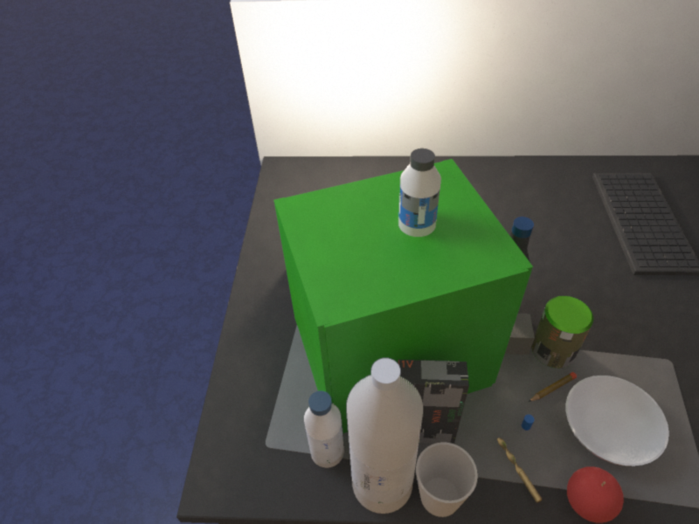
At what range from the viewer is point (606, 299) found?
101.3cm

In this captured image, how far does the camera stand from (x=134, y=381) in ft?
6.607

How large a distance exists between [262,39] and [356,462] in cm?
86.5

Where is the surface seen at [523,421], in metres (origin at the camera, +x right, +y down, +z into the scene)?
(0.268, 0.246, 0.834)

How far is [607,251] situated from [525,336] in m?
0.333

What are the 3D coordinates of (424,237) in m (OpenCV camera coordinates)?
(0.101, -0.032, 0.729)

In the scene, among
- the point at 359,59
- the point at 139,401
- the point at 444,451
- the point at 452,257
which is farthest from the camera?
the point at 139,401

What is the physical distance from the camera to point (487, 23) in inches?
42.73

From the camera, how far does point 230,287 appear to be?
2.306 metres

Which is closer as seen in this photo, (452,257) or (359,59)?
(452,257)

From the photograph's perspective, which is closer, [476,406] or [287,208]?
[287,208]

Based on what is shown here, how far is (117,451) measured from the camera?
72.08 inches

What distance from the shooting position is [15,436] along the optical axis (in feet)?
6.172

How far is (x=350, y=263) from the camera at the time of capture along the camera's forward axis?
70.3cm

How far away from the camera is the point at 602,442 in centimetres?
82.3

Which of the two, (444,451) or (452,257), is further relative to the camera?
(444,451)

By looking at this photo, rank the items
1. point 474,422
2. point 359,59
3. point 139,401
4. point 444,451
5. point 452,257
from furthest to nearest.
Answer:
point 139,401 > point 359,59 > point 474,422 > point 444,451 > point 452,257

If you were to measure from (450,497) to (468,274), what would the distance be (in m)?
0.336

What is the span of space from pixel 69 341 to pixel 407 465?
1896 mm

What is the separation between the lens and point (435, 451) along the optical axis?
75.0 cm

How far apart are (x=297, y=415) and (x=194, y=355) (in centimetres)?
131.8

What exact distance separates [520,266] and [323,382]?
306 mm

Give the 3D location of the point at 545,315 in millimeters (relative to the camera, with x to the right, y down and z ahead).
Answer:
(312, 85, 862)
